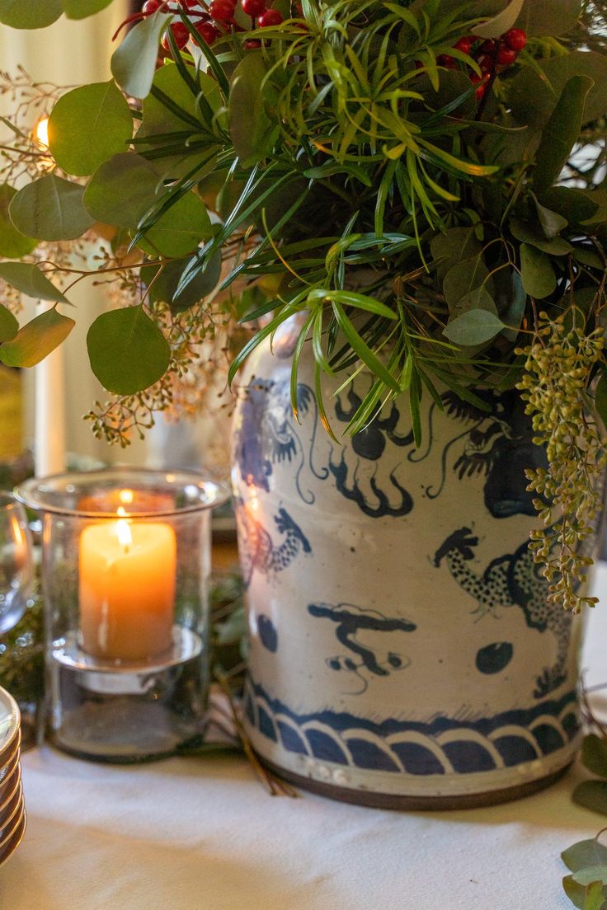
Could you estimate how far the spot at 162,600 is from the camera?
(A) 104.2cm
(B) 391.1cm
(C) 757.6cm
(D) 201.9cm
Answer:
A
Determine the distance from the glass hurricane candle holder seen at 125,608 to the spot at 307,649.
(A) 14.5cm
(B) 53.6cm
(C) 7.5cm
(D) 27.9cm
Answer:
A
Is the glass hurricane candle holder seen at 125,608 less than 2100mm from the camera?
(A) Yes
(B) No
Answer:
A
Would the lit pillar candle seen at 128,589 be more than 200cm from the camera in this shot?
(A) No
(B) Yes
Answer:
A
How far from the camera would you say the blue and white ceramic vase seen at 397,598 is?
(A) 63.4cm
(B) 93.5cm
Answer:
B
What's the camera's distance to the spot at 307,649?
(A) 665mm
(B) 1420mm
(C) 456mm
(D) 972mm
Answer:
D
